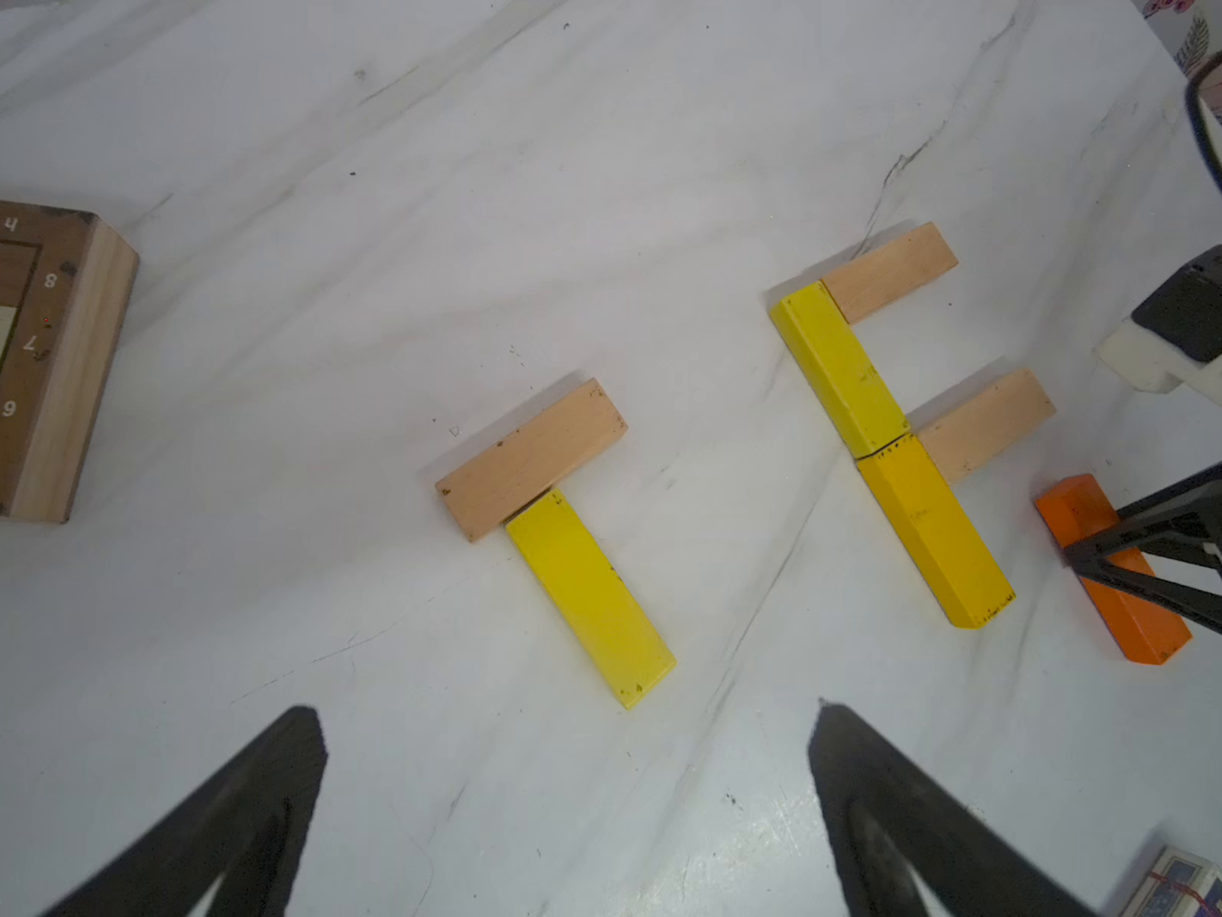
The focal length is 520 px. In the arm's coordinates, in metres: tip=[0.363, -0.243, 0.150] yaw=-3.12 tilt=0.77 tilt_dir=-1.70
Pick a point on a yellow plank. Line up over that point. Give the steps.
Yellow plank: at (589, 594)
Spot straight below the gripper: (524, 663)
Error right in the picture ~ 0.027 m
Error up in the picture ~ 0.026 m
Picture right, in the arm's axes = (cos(yaw), sin(yaw)) = (cos(-3.12), sin(-3.12)) = (-1.000, -0.022)
Picture up, in the arm's axes = (-sin(yaw), cos(yaw)) = (0.022, -1.000)
Move = error right * picture right + error up * picture up = 0.027 * (-1.000, -0.022) + 0.026 * (0.022, -1.000) = (-0.026, -0.027) m
Goal = tip + move = (0.363, -0.243) + (-0.026, -0.027) = (0.337, -0.270) m
Length of the move = sqrt((-0.026)**2 + (-0.027)**2) = 0.037 m
Already lined up (within 0.02 m)? 0.037 >= 0.02, so no
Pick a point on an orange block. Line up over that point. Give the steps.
Orange block: at (1081, 509)
Spot straight below the gripper: (524, 663)
Error right in the picture ~ 0.292 m
Error up in the picture ~ 0.068 m
Picture right, in the arm's axes = (cos(yaw), sin(yaw)) = (cos(-3.12), sin(-3.12)) = (-1.000, -0.022)
Picture up, in the arm's axes = (-sin(yaw), cos(yaw)) = (0.022, -1.000)
Move = error right * picture right + error up * picture up = 0.292 * (-1.000, -0.022) + 0.068 * (0.022, -1.000) = (-0.291, -0.074) m
Goal = tip + move = (0.363, -0.243) + (-0.291, -0.074) = (0.072, -0.317) m
Length of the move = sqrt((-0.291)**2 + (-0.074)**2) = 0.300 m
Already lined up (within 0.02 m)? 0.300 >= 0.02, so no
